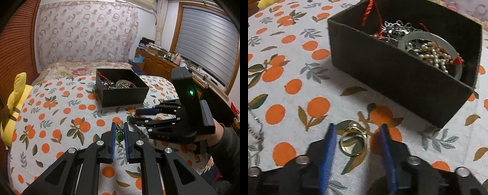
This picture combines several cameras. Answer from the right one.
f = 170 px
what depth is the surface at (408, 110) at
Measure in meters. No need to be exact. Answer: 0.15
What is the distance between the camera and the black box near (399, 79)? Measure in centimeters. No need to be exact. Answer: 13
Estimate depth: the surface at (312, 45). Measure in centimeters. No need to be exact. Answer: 19
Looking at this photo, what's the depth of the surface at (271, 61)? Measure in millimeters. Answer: 176
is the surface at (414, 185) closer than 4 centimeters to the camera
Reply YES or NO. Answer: NO
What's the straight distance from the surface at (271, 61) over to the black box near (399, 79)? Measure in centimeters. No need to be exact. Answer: 15
